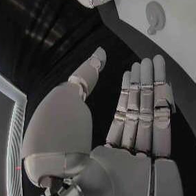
<question>The spot at pixel column 49, row 40 vs the spot at pixel column 73, row 51, which is nearer the lens?</question>
<answer>The spot at pixel column 49, row 40</answer>
<question>How far does the spot at pixel column 131, row 12 sit from the spot at pixel column 173, row 18?</question>
<answer>15.7 cm</answer>
<question>Out of the spot at pixel column 72, row 14 and the spot at pixel column 40, row 77, which one is the farther away?</question>
<answer>The spot at pixel column 40, row 77</answer>
<question>Would you say the spot at pixel column 62, row 35 lies more than 48 cm from where the camera is? Yes or no?</question>
<answer>Yes</answer>
<question>Would the spot at pixel column 131, row 12 be farther from the viewpoint than the spot at pixel column 173, row 18? Yes or no?</question>
<answer>Yes</answer>
<question>Distance, the spot at pixel column 40, row 77 to the spot at pixel column 73, row 51?</question>
<answer>52.5 cm</answer>
